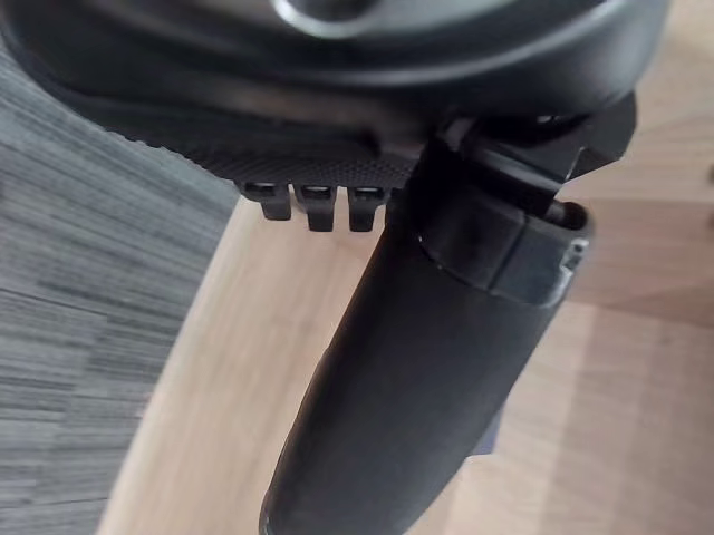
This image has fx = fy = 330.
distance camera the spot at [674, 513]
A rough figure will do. The spot at [674, 513] sits about 44 centimeters away.
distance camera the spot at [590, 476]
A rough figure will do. The spot at [590, 476] sits about 50 centimeters away.
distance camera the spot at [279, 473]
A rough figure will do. The spot at [279, 473] sits about 7 centimeters away.
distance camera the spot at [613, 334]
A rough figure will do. The spot at [613, 334] sits about 54 centimeters away.
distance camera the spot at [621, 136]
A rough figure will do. The spot at [621, 136] sits about 6 centimeters away.
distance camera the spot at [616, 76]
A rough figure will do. The spot at [616, 76] sits about 4 centimeters away.
